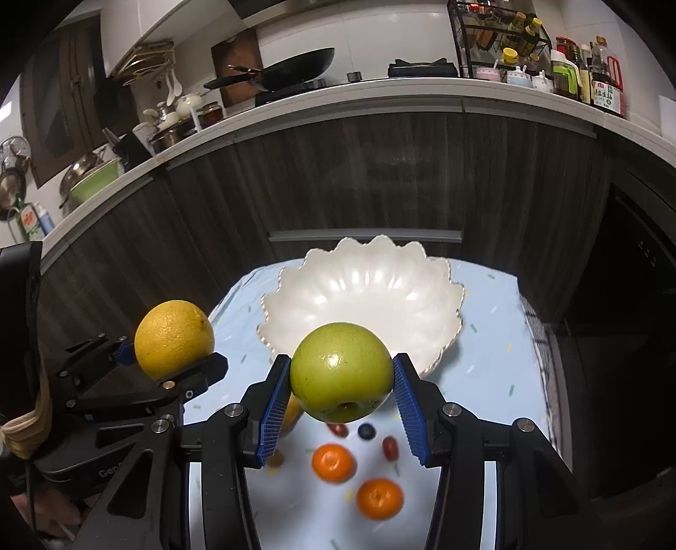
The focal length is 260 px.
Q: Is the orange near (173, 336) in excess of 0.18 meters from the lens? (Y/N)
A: N
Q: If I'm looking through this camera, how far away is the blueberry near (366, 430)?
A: ~0.270 meters
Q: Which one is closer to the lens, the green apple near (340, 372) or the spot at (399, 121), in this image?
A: the green apple near (340, 372)
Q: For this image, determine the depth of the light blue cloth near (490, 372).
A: ~0.289 meters
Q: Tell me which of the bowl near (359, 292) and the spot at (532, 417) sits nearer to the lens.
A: the spot at (532, 417)
